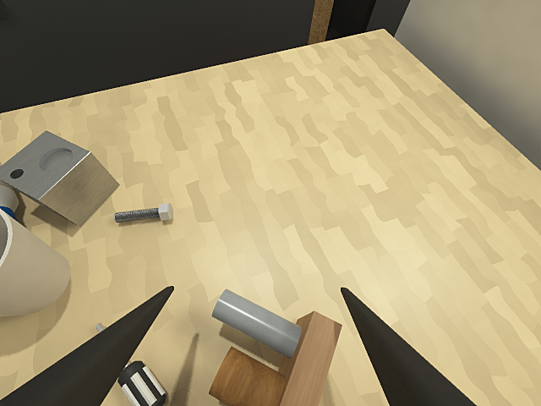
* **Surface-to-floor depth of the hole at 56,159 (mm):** 4 millimetres
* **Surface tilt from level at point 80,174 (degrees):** 90 deg
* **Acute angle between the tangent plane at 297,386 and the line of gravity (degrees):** 90 deg
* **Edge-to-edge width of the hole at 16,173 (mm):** 12 millimetres
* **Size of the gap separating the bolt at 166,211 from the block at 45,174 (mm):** 30 millimetres
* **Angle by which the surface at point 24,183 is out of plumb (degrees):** 90 deg
